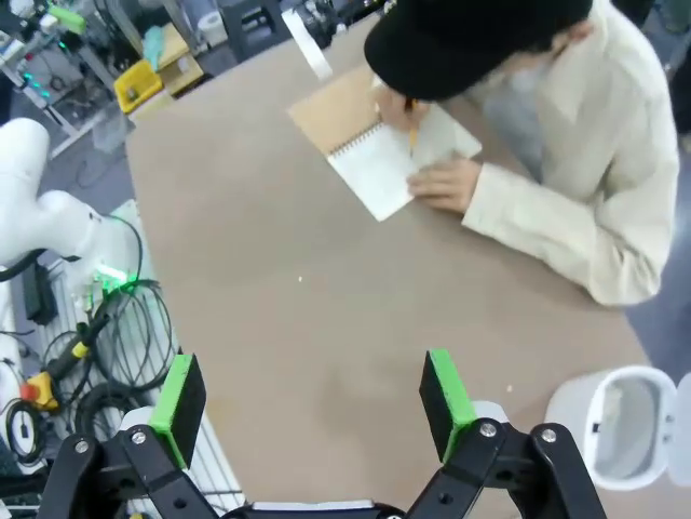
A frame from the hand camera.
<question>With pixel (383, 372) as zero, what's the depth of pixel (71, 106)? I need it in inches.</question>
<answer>Around 62.8 in.</answer>
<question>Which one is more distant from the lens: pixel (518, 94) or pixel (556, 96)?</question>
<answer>Pixel (518, 94).</answer>
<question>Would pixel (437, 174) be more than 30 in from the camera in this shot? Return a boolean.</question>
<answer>False</answer>
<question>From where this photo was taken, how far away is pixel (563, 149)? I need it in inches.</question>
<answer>Around 18.8 in.</answer>
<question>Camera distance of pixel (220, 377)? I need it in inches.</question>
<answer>Around 20.6 in.</answer>
